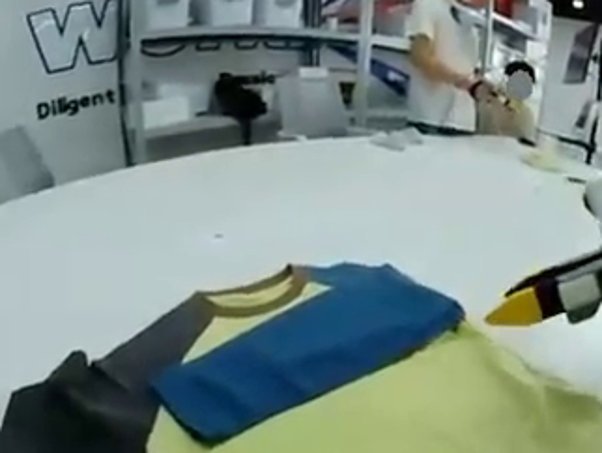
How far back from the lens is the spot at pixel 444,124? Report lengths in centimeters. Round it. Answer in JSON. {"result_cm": 166}
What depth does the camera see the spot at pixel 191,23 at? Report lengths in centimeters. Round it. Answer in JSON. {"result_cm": 214}
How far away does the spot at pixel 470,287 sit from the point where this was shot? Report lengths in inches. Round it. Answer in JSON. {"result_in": 18}
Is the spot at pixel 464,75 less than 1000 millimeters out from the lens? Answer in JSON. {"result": false}
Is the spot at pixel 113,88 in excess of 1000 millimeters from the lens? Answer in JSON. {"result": true}
